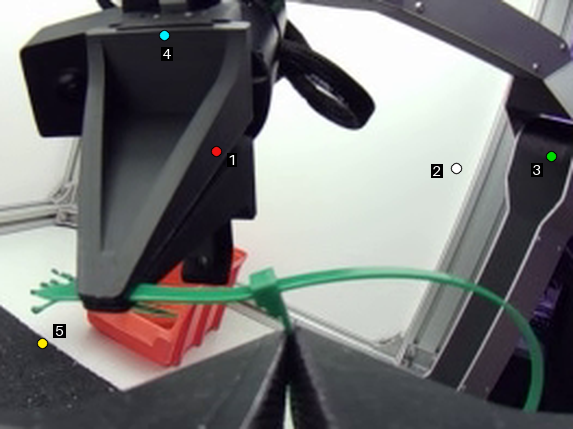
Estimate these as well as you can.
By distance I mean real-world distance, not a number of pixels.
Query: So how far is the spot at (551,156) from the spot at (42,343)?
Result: Just about 22 inches.
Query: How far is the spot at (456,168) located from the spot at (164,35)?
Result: roughly 28 inches
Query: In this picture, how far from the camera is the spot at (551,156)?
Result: That's 14 inches.
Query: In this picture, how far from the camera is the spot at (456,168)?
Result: Close to 30 inches.
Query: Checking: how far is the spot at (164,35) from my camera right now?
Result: Maybe 5 inches.
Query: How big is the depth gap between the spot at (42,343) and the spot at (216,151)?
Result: Close to 15 inches.
